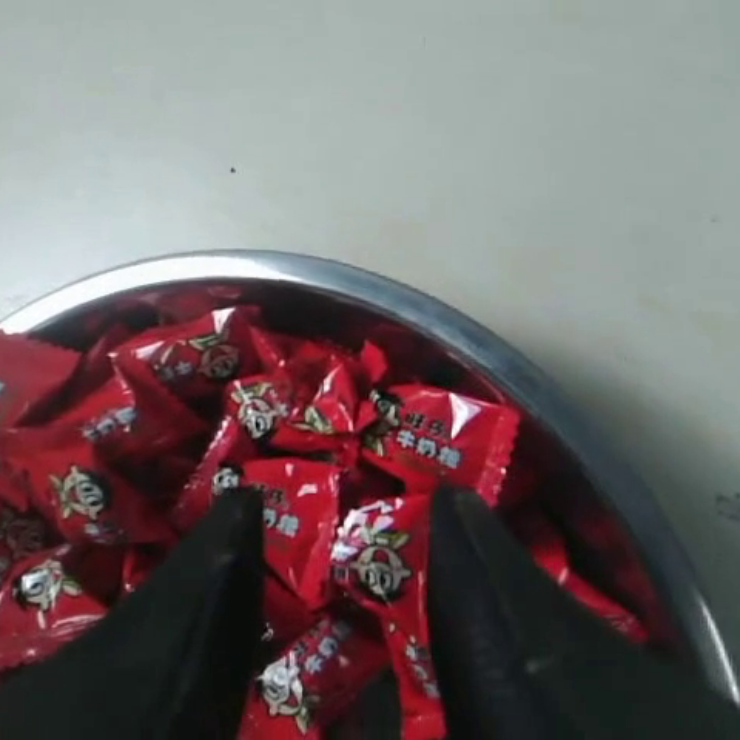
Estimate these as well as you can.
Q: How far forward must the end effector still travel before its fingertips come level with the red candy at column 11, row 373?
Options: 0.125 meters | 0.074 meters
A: 0.074 meters
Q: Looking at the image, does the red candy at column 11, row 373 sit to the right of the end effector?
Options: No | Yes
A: No
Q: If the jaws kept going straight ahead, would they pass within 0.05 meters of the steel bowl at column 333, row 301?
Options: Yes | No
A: Yes
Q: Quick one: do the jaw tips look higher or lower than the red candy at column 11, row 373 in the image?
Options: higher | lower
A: lower
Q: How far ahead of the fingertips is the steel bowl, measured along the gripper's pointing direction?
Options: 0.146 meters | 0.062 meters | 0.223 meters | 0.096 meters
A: 0.062 meters
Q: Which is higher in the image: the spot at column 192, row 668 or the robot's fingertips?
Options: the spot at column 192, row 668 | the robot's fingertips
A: the robot's fingertips
